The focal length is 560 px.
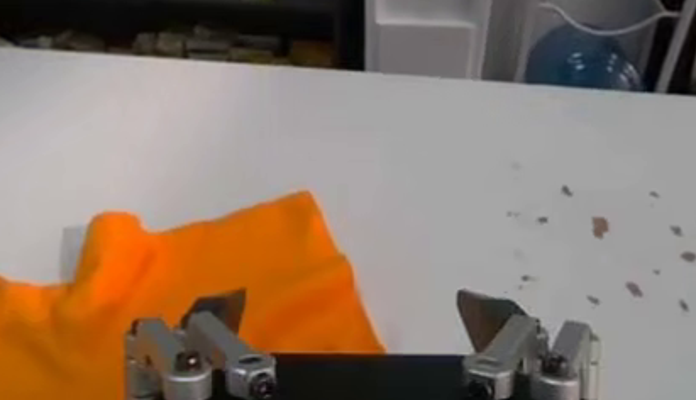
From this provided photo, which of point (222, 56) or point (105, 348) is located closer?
point (105, 348)

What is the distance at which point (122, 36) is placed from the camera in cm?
183.4

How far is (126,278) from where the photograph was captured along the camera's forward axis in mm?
272

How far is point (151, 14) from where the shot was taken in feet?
5.788

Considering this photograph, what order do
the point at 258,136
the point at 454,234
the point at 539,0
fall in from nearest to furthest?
the point at 454,234 < the point at 258,136 < the point at 539,0

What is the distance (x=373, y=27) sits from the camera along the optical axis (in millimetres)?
1379

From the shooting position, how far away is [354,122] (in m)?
0.380

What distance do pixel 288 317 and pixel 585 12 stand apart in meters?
1.654

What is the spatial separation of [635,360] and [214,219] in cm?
21.5

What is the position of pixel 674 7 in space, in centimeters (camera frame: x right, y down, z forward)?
(85.2, -50.2, 144.7)

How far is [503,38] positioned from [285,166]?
1.468 metres

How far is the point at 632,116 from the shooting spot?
38.0 centimetres

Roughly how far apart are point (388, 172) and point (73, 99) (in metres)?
0.258

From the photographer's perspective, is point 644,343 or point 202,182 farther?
point 202,182

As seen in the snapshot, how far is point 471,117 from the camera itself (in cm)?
38.2

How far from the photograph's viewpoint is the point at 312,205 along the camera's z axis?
1.013ft

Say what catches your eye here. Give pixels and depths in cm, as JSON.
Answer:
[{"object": "shirt", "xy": [34, 350], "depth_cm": 24.6}]

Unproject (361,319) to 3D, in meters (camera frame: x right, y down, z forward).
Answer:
(0.006, 0.053, 0.252)
